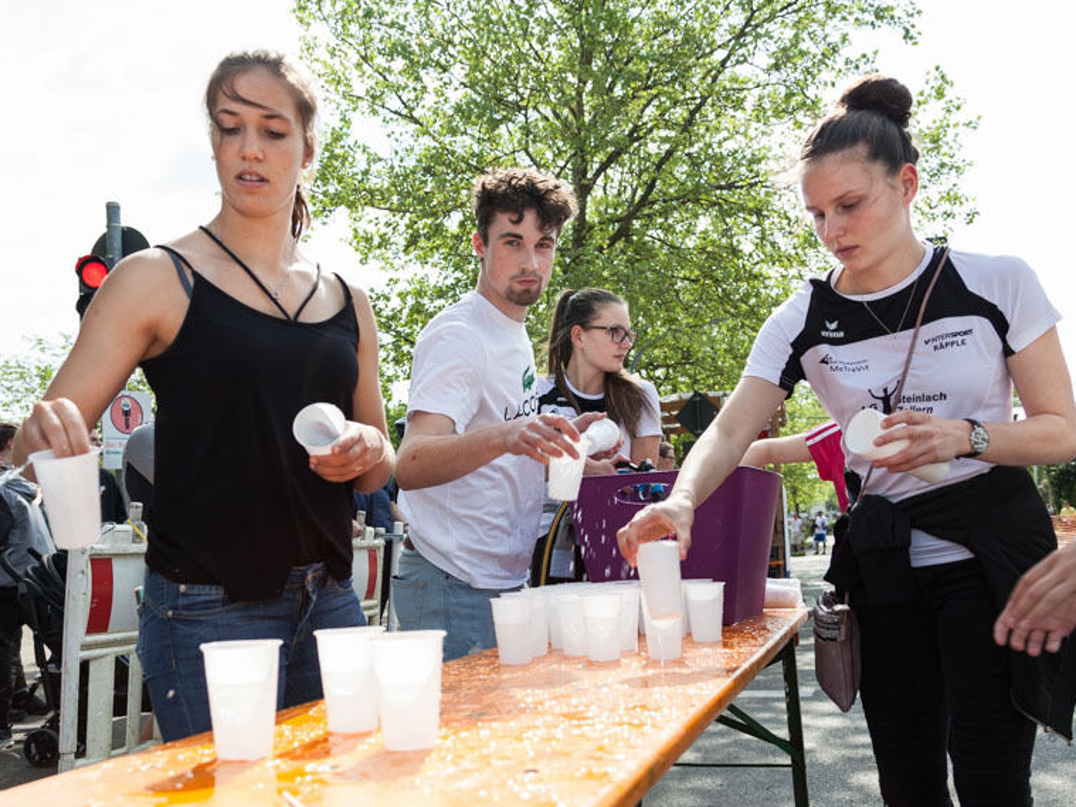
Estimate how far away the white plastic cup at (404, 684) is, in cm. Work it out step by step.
Edge pixels: (407, 631), (407, 752)
Physical size ≈ 16.3 cm
Size in pixels = 752 - 631 = 121 px
Focal length ≈ 1010 px
Depth = focal length × physical size / size in pixels = 1010 × 16.3 / 121 = 136.1 cm
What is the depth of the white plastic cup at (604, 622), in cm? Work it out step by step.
Edge pixels: (601, 592), (604, 662)
Physical size ≈ 14.5 cm
Size in pixels = √((604 - 601)² + (662 - 592)²) = 70 px
Depth = focal length × physical size / size in pixels = 1010 × 14.5 / 70 = 209.2 cm
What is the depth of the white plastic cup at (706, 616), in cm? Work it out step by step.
Edge pixels: (704, 580), (702, 643)
Physical size ≈ 14.7 cm
Size in pixels = √((704 - 702)² + (643 - 580)²) = 63 px
Depth = focal length × physical size / size in pixels = 1010 × 14.7 / 63 = 235.7 cm
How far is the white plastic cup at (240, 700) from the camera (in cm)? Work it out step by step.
Edge pixels: (240, 640), (244, 762)
Physical size ≈ 16.3 cm
Size in pixels = √((244 - 240)² + (762 - 640)²) = 122 px
Depth = focal length × physical size / size in pixels = 1010 × 16.3 / 122 = 134.9 cm
